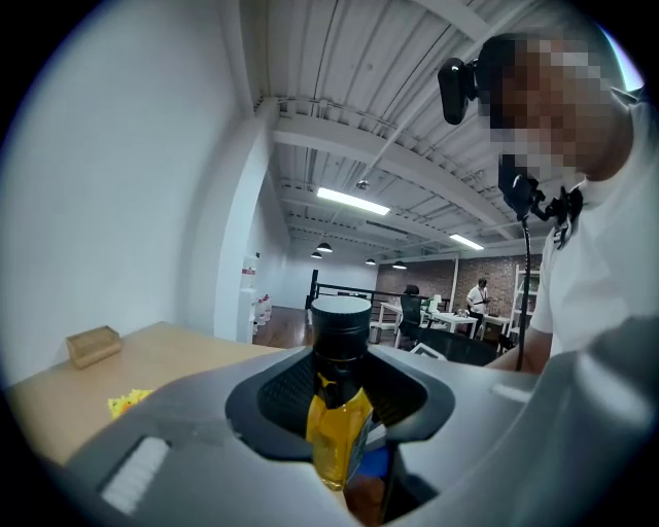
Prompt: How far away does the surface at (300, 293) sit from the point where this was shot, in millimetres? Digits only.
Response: 4366

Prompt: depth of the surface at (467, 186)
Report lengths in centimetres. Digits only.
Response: 184.4

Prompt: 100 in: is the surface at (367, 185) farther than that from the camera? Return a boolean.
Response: False

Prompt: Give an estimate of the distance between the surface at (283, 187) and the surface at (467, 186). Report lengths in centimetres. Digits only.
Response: 348.5

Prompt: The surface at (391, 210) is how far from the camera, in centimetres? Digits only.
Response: 346.7

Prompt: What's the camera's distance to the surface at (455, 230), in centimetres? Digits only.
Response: 361.7

